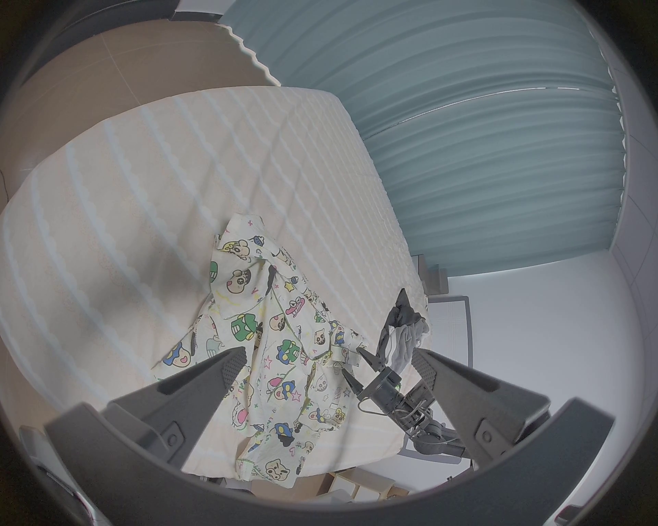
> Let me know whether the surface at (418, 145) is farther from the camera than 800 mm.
yes
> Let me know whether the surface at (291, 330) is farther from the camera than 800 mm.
no
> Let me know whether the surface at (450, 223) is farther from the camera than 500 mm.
yes
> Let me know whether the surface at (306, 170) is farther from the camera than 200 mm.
yes
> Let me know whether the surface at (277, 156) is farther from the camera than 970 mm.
no
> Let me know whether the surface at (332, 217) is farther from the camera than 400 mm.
yes
